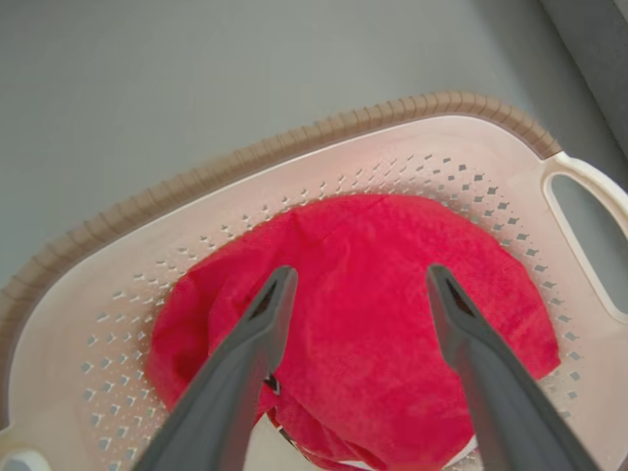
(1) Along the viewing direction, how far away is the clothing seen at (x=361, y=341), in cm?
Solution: 18.9
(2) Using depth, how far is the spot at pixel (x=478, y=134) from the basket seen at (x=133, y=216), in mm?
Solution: 183
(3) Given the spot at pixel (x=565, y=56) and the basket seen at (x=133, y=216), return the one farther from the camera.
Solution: spot at pixel (x=565, y=56)
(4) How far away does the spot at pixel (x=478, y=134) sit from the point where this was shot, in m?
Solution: 0.176
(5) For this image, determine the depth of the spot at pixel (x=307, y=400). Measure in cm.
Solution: 18.8
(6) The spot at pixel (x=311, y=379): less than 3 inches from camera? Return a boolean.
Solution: False
